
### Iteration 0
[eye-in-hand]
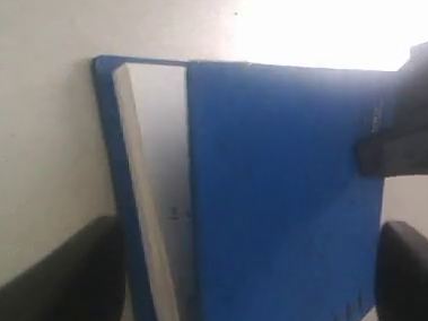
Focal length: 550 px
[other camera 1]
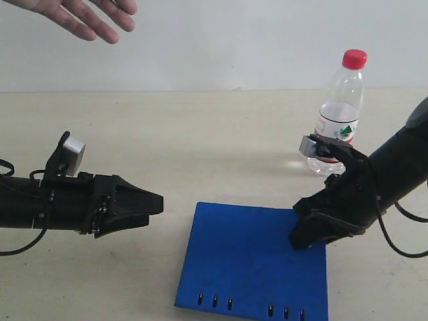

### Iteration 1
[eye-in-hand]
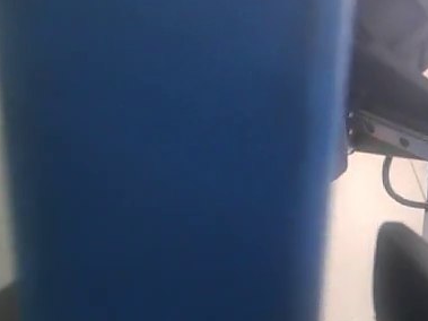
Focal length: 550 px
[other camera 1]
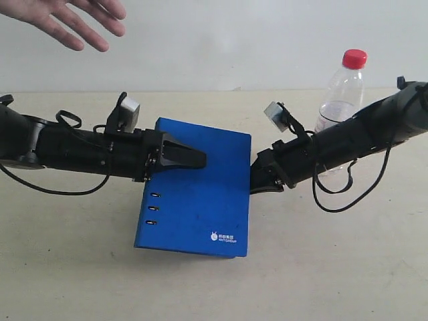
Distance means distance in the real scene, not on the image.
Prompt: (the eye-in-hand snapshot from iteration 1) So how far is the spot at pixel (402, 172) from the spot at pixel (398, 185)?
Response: 0.048 m

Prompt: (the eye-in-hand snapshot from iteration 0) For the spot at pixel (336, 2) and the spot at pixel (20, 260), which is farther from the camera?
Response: the spot at pixel (336, 2)

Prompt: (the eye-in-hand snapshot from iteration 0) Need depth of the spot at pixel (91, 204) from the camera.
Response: 0.200 m

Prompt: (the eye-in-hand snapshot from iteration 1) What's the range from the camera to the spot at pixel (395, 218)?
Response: 0.588 m

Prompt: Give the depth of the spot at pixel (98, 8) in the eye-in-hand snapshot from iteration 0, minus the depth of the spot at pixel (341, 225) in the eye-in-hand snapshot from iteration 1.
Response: -0.231 m

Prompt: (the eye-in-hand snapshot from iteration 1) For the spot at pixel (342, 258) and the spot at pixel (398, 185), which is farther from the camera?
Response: the spot at pixel (398, 185)

